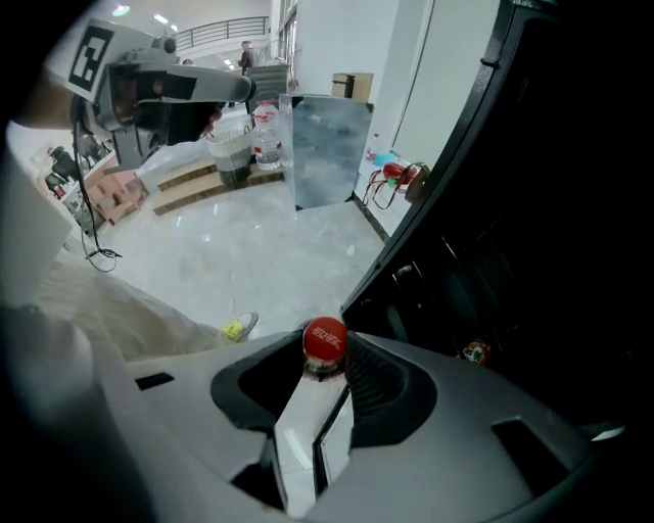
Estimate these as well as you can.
The point at (x=276, y=141) — depth?

122.6cm

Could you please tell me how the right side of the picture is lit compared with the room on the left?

The right side is much darker.

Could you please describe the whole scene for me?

A grey gripper in the foreground holds an item with a red top, next to a dark space on the right. Behind it is a bright room with a shiny pale floor, a clear bottle and a tall grey box-like object. A second device with a black-and-white marker is at the upper left, above a person's leg in light-coloured pants.

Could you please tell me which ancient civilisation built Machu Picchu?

The Inca

What distance is the soda bottle at (x=325, y=342) from the camera at?

9.6cm

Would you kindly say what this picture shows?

A wide-angle gripper view shows a red-topped item held between the jaws, with a bright indoor room and a dark space beyond.

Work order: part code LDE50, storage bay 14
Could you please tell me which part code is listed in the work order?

LDE50

